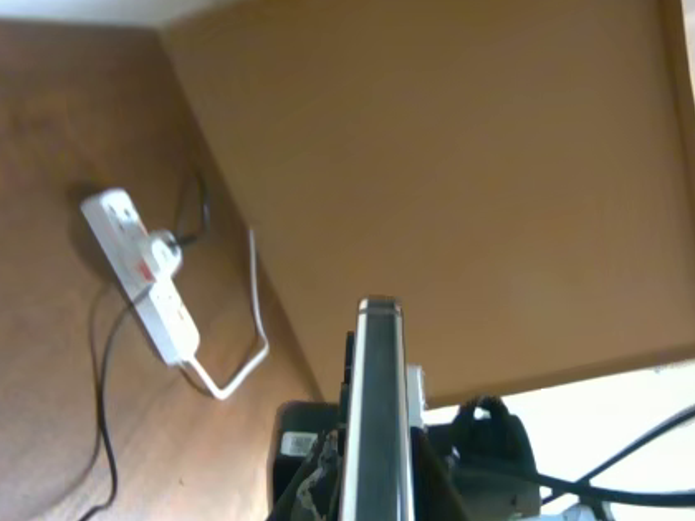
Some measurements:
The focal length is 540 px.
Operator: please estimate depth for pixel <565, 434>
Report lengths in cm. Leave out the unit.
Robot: 283.0
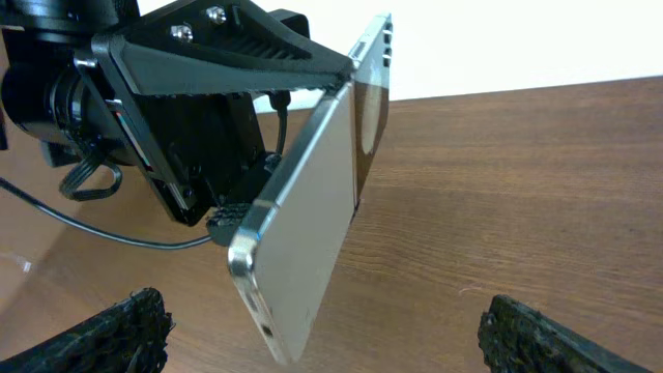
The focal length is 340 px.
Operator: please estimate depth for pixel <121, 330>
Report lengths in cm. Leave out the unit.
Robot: 7.5
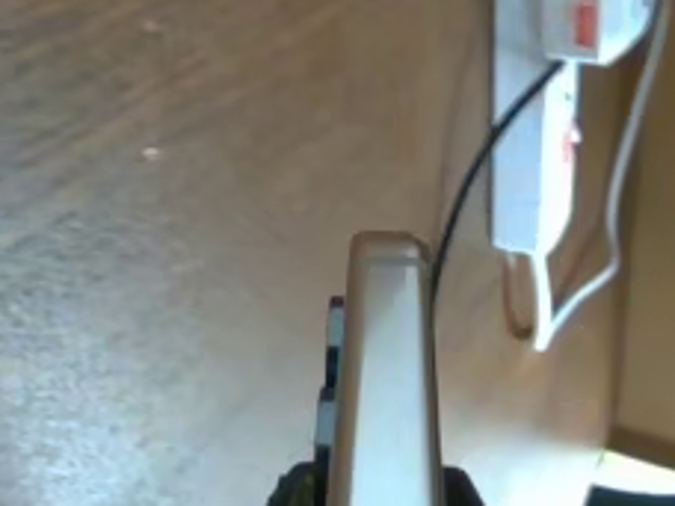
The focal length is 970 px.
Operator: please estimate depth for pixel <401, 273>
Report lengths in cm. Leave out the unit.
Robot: 8.6
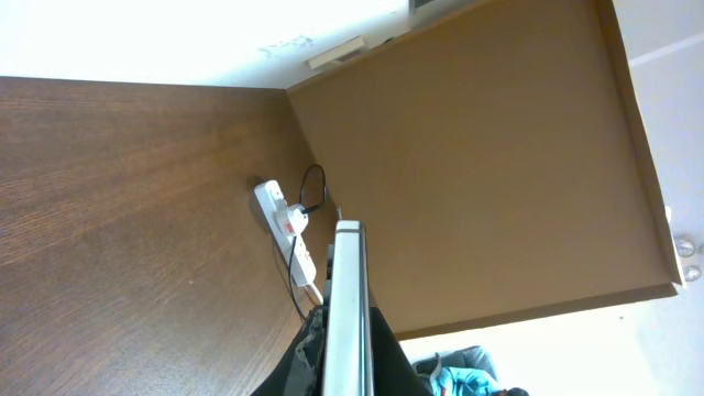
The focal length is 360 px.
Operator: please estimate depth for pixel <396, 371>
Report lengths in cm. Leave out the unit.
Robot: 6.2
